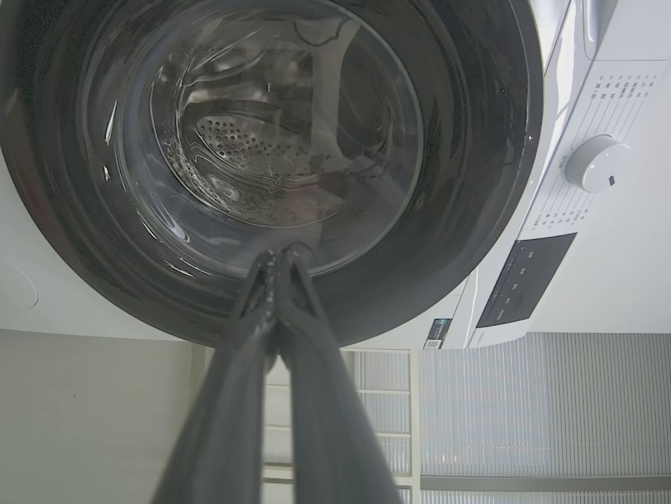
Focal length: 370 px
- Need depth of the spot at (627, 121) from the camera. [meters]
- about 0.413 m
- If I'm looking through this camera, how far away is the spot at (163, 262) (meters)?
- about 0.411 m
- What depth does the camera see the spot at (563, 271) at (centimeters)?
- about 54.2 cm
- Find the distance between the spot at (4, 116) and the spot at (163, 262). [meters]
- about 0.212 m
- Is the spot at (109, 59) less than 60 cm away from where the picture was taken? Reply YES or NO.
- YES
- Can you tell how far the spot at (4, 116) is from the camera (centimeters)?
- about 29.5 cm
